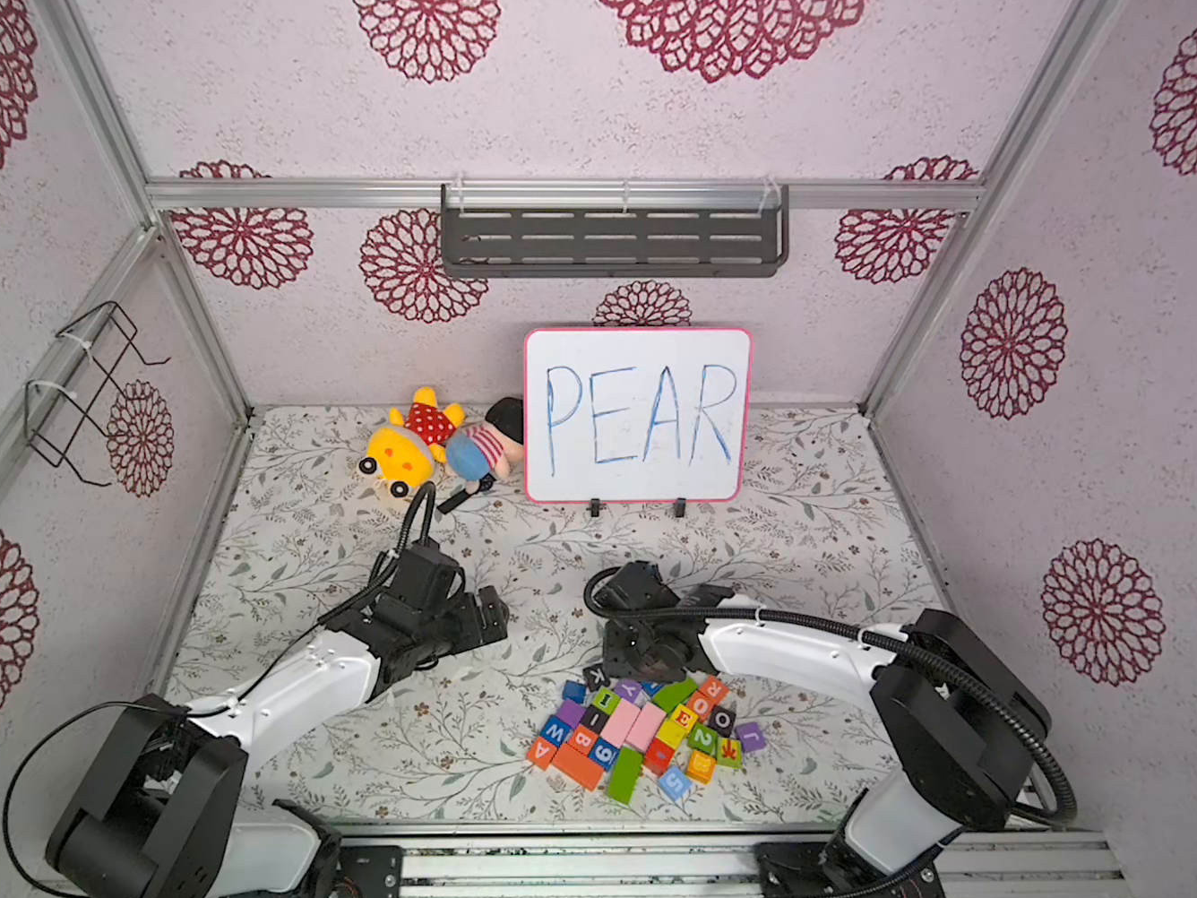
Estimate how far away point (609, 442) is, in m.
1.047
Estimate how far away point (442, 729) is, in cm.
87.0
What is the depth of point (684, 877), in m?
0.772
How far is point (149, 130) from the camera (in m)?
0.889
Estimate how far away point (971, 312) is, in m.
1.020
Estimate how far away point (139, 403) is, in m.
0.969
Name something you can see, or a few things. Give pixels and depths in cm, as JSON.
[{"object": "yellow E block", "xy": [674, 730], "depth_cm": 84.6}, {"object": "orange A block", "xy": [540, 752], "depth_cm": 83.6}, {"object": "yellow plush toy", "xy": [402, 453], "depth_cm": 107.6}, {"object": "pink rectangular block", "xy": [632, 725], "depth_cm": 85.8}, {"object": "aluminium base rail", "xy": [1003, 878], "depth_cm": 77.1}, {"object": "orange R block", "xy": [712, 691], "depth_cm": 88.7}]
